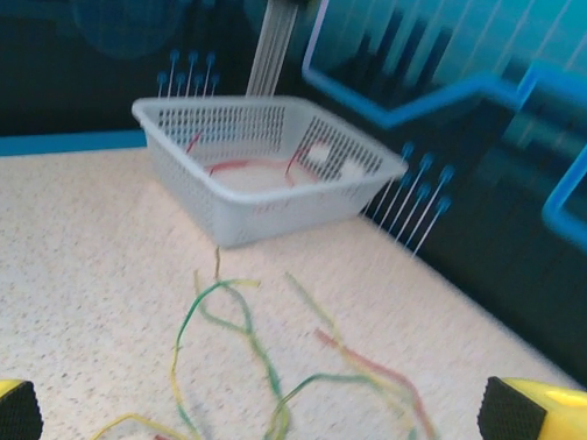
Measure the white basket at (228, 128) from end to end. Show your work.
Actual size ≈ 36.8 cm
Edge pixels: (156, 172), (406, 168)
Size in pixels = √((406 - 156)² + (172 - 168)²) = 250 px
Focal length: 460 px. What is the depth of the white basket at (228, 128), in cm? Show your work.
Depth = focal length × actual size / size in pixels = 460 × 36.8 / 250 = 67.7 cm
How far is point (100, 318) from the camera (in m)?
0.442
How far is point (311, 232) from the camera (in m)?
0.666
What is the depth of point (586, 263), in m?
0.529
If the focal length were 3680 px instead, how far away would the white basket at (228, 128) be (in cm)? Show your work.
Depth = focal length × actual size / size in pixels = 3680 × 36.8 / 250 = 541.7 cm
